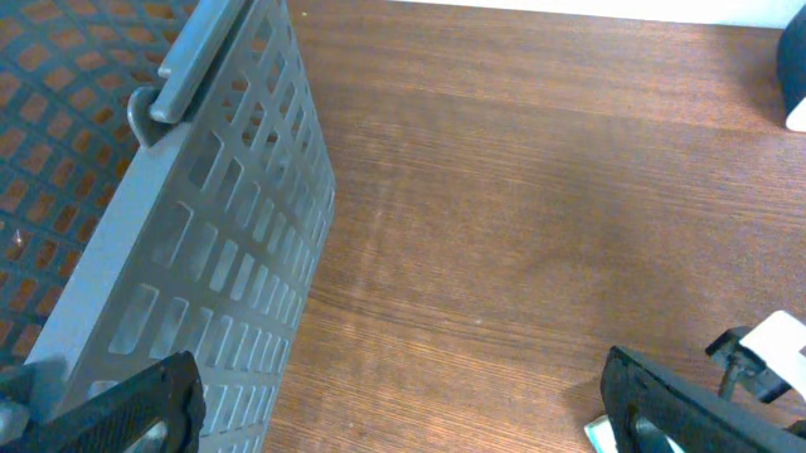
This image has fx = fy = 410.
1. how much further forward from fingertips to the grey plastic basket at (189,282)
Depth-wise, along the approach, the grey plastic basket at (189,282) lies in front of the fingers by 0.09 meters.
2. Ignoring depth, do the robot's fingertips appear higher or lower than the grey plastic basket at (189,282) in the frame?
In the frame, the robot's fingertips appear lower than the grey plastic basket at (189,282).
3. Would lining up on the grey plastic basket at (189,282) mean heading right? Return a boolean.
False
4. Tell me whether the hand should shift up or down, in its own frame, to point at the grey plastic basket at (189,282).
In gripper coordinates, pointing straight at the grey plastic basket at (189,282) requires the gripper to move down.
